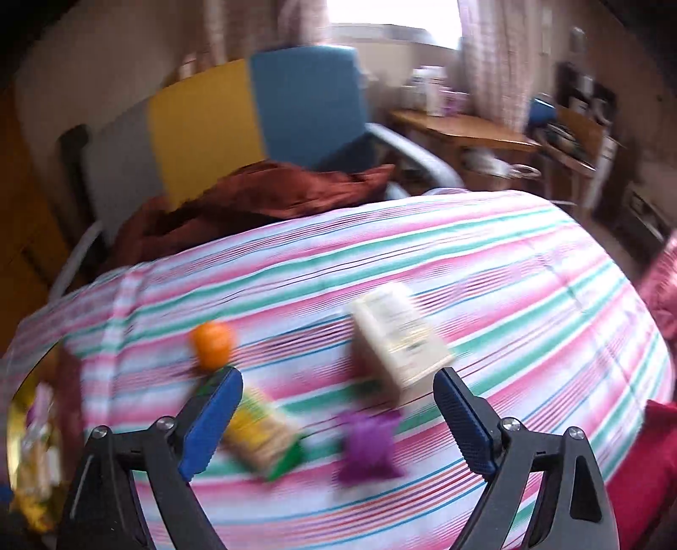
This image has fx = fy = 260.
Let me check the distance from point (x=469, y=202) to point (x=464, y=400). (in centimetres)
The distance is about 44.8 cm.
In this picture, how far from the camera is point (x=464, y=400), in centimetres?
8.7 cm from the camera.
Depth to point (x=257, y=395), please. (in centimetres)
Its depth is about 21.1 cm.
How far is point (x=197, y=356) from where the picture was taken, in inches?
It's 8.9 in away.
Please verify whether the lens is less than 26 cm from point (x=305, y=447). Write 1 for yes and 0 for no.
1
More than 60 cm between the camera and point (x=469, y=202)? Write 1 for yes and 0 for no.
0
